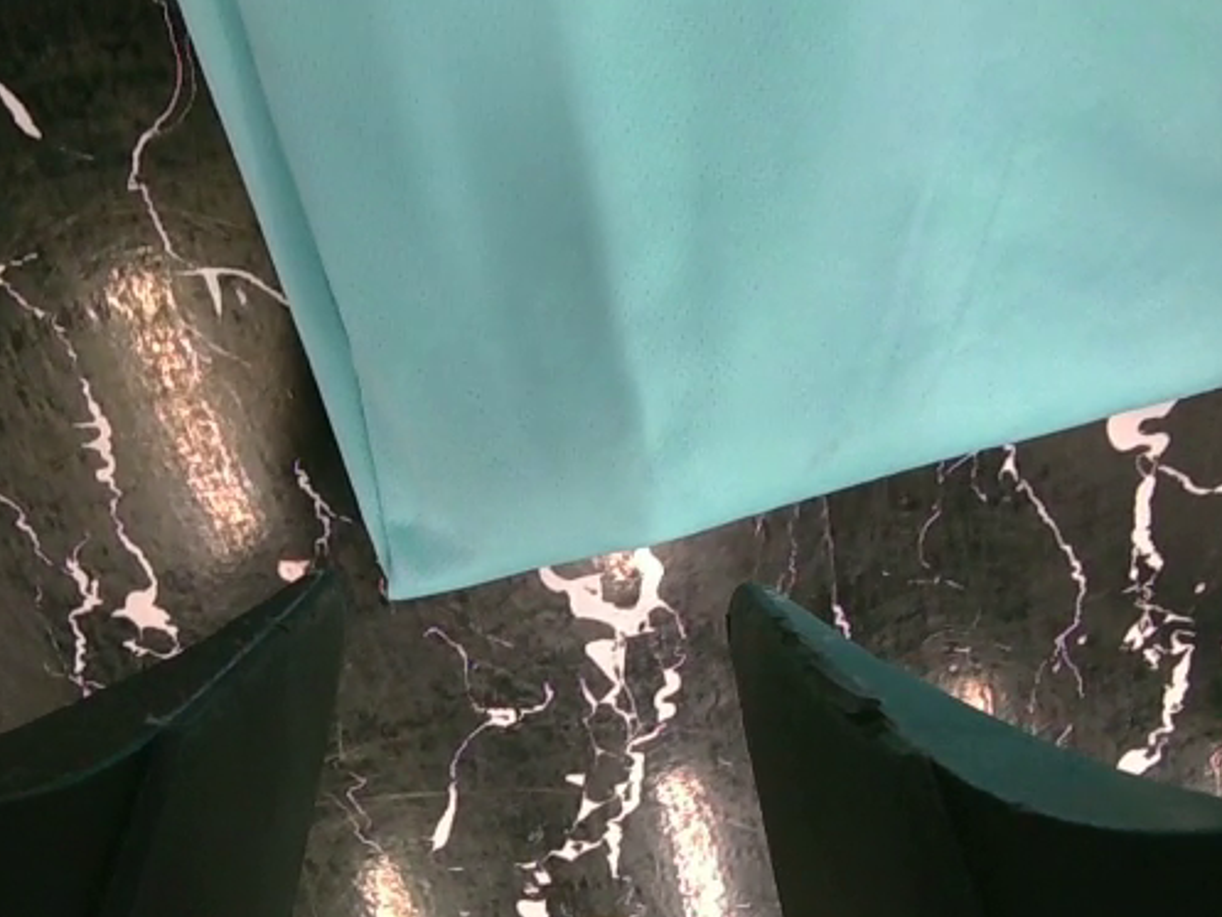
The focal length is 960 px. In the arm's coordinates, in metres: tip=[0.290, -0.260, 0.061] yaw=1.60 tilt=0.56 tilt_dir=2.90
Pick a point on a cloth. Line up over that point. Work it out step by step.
Cloth: at (684, 207)
Going straight down, the gripper lands at: (506, 524)
Offset right in the image ≈ 0.030 m
Offset up in the image ≈ 0.059 m
Image right, in the arm's axes = (cos(yaw), sin(yaw)) = (cos(1.60), sin(1.60)) = (-0.029, 1.000)
Image up, in the arm's axes = (-sin(yaw), cos(yaw)) = (-1.000, -0.029)
Move = offset right × image right + offset up × image up = 0.030 × (-0.029, 1.000) + 0.059 × (-1.000, -0.029) = (-0.060, 0.028) m
Target = tip + move = (0.290, -0.260) + (-0.060, 0.028) = (0.230, -0.232) m
Length of the move = √((-0.060)² + 0.028²) = 0.066 m
Lined up before moving (within 0.02 m)? 0.066 ≥ 0.02, so no
